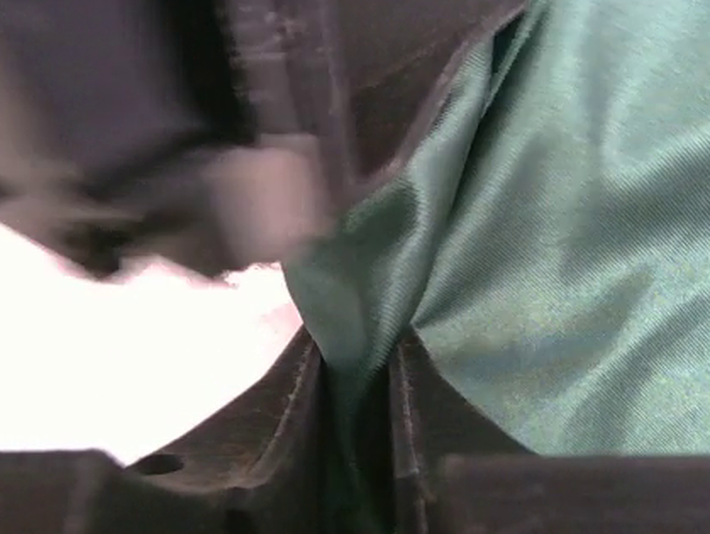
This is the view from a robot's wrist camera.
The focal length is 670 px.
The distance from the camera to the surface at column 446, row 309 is 14.8 centimeters.
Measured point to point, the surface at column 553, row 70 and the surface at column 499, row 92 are 1.2 centimeters apart.
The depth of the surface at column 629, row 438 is 14.9 centimeters.
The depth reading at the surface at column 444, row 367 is 14.8 centimeters.
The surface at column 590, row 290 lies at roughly 14.6 centimeters from the camera.
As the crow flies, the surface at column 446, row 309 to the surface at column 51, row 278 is 9.1 centimeters.
